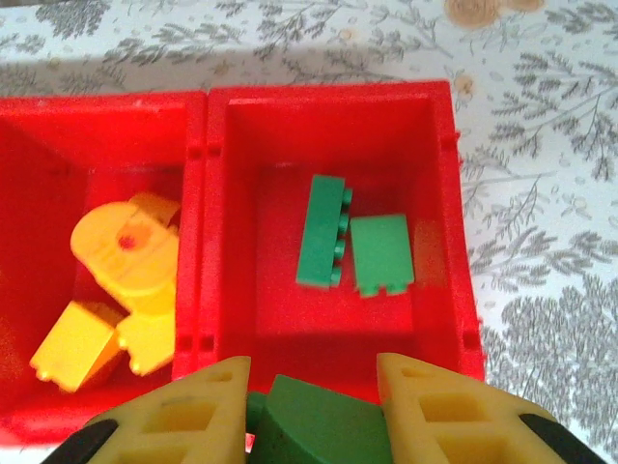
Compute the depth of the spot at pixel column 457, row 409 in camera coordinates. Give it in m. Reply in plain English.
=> Relative to the camera, the spot at pixel column 457, row 409 sits at a depth of 0.072m.
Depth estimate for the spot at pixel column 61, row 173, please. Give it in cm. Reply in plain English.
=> Looking through the camera, the spot at pixel column 61, row 173 is about 23.7cm away.
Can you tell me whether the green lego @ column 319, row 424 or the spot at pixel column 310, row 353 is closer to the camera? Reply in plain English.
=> Of the spot at pixel column 310, row 353 and the green lego @ column 319, row 424, the one nearer the lens is the green lego @ column 319, row 424.
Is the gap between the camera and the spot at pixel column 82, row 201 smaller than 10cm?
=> No.
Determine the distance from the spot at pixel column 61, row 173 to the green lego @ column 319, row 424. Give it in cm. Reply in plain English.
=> The spot at pixel column 61, row 173 and the green lego @ column 319, row 424 sit about 23.9cm from each other.
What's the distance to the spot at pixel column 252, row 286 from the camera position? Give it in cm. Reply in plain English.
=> The estimated depth of the spot at pixel column 252, row 286 from the camera is 23.1cm.
